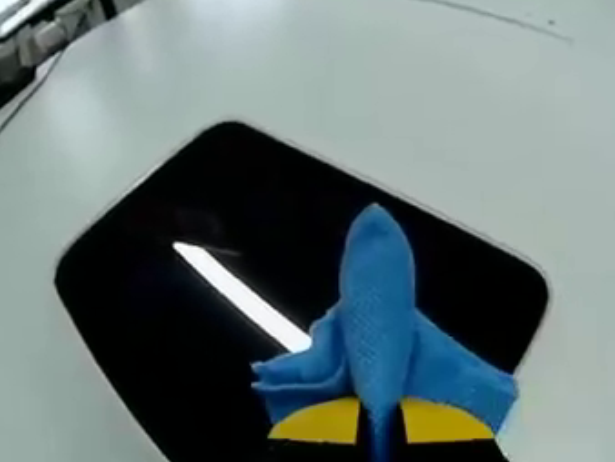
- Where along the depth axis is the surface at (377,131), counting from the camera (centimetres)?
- 22.6cm.
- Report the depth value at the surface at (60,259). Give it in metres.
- 0.204m.
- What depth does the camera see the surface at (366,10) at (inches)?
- 14.5in.
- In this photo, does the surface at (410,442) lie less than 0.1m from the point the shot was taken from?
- Yes.
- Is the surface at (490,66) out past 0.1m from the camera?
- Yes.
